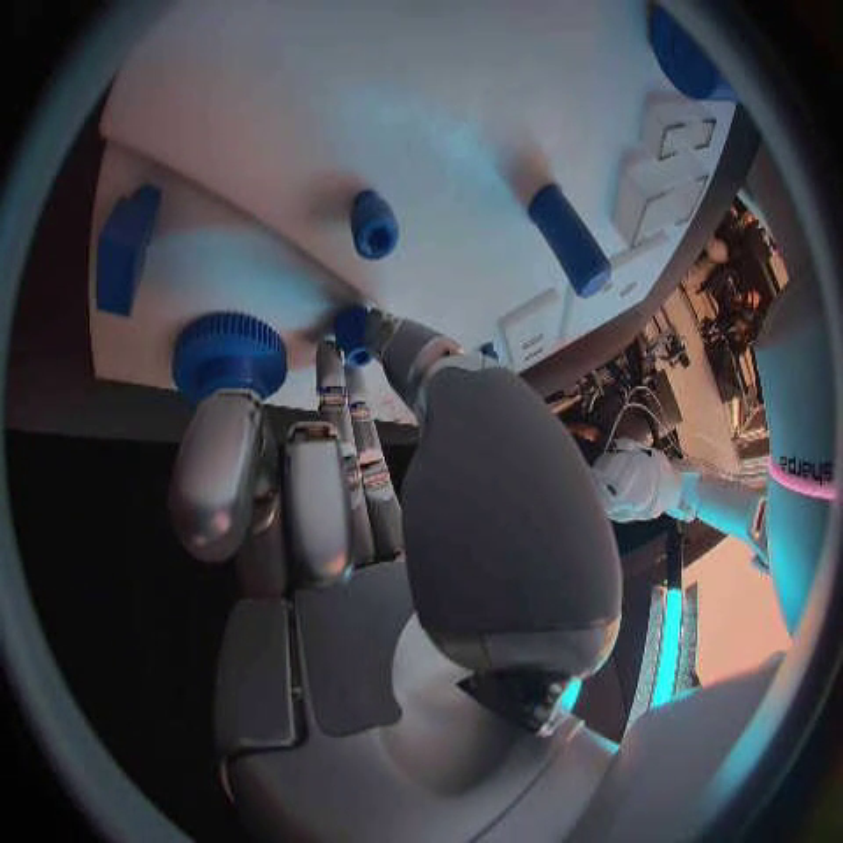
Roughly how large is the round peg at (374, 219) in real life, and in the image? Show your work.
True size: about 1.8 cm
Opposite edges: (374, 190), (374, 259)
Size in the image = 259 - 190 = 69 px
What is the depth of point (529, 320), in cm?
17.0
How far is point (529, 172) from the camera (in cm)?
6.3
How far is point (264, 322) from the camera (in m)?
0.096
